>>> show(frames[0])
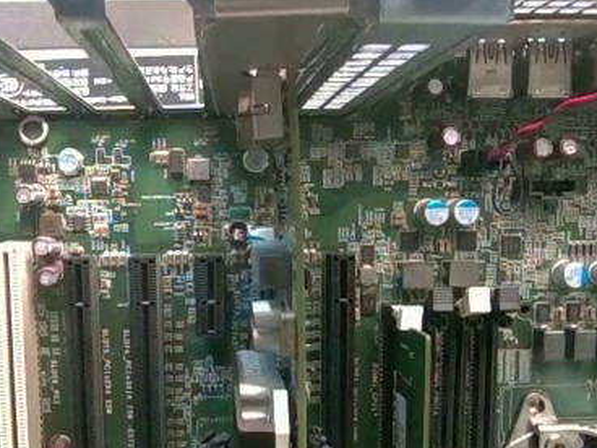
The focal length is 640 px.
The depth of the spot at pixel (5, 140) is 0.194 m.
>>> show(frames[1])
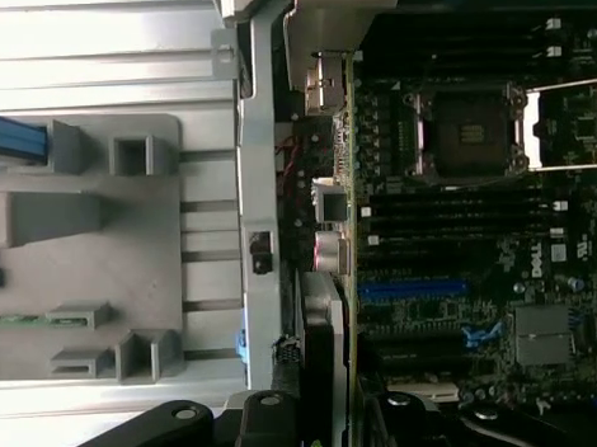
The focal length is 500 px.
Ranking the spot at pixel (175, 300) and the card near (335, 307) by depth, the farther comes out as the spot at pixel (175, 300).
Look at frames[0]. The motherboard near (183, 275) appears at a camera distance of 0.203 m.
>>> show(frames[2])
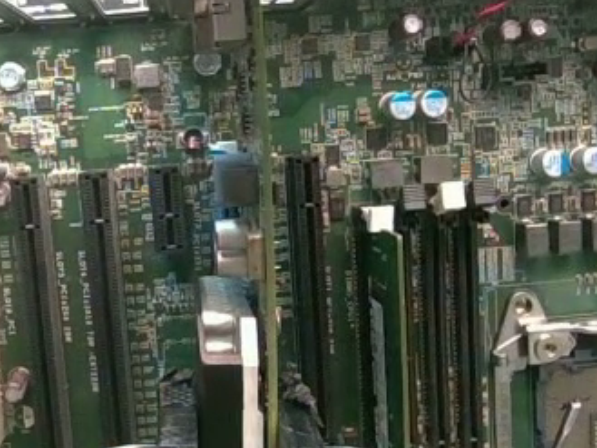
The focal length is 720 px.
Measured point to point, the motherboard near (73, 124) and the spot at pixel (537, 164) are 0.140 m apart.
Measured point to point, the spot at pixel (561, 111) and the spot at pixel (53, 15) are 0.155 m apart.
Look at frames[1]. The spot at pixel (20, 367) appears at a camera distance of 0.400 m.
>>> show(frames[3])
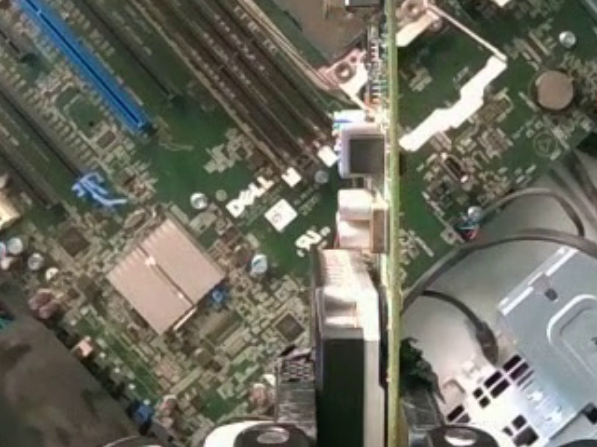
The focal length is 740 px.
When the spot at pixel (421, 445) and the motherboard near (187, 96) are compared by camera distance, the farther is the motherboard near (187, 96).
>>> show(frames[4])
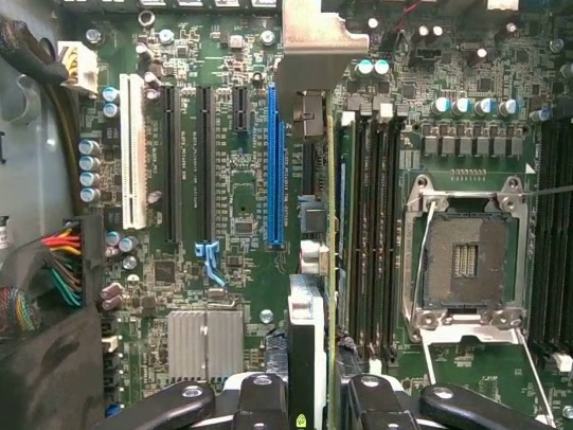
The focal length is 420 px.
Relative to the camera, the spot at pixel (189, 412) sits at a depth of 0.092 m.
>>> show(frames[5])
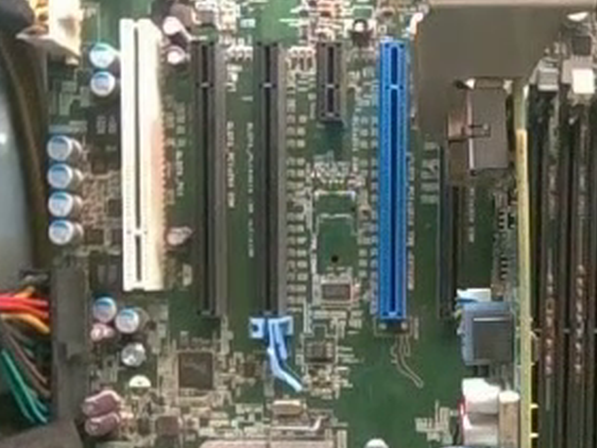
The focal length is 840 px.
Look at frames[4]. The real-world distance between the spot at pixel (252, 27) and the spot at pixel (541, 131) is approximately 0.183 m.
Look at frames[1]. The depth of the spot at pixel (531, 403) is 0.395 m.
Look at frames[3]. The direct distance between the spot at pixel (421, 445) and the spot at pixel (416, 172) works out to 0.271 m.
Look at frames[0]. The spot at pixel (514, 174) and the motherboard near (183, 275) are 0.111 m apart.
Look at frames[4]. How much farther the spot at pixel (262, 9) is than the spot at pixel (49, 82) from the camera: 0.041 m.
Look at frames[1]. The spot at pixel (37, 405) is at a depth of 0.407 m.
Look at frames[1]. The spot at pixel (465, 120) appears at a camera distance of 0.380 m.
